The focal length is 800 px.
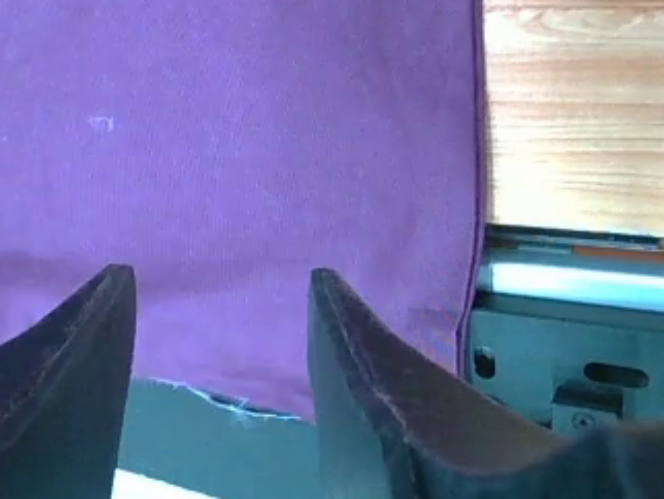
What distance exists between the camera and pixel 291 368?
0.274 m

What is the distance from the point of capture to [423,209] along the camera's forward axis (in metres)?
0.232

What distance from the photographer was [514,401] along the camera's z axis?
0.795 ft

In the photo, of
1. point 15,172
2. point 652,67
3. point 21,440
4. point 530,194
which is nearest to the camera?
point 21,440

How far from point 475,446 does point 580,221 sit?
15.3 centimetres

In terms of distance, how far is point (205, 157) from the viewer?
0.846 feet

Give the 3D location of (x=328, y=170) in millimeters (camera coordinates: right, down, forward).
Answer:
(-1, -24, 239)

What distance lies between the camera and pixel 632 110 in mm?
199

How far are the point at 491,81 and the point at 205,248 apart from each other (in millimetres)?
113

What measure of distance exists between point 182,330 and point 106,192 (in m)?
0.057

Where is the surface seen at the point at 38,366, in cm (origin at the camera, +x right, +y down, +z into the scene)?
(-3.5, 1.4, 9.5)

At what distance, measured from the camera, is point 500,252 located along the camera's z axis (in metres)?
0.232

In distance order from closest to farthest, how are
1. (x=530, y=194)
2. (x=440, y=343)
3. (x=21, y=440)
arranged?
(x=21, y=440) < (x=530, y=194) < (x=440, y=343)

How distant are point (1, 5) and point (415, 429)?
0.243 meters

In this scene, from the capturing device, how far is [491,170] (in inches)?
8.65

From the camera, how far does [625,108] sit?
0.199 meters

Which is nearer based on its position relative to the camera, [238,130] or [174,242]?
[238,130]

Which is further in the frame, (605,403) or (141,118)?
(141,118)

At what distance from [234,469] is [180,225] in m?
0.103

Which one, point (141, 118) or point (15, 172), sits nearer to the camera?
point (141, 118)

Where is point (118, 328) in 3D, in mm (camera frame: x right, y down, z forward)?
(-34, 13, 128)

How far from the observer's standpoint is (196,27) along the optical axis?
0.237 meters

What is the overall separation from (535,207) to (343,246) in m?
0.059
